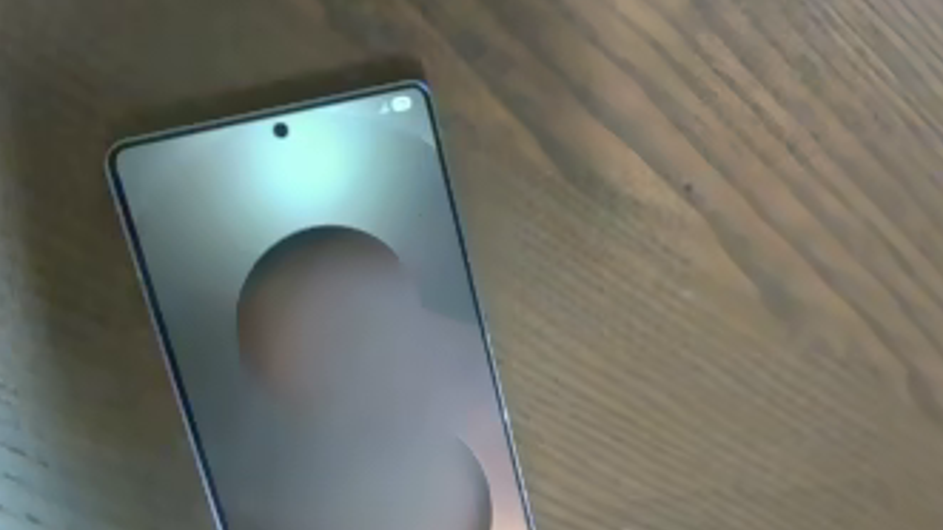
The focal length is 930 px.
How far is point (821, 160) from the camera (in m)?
0.311
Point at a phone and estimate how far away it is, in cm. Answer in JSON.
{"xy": [289, 203], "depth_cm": 21.4}
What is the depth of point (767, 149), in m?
0.298
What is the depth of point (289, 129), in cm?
21.3
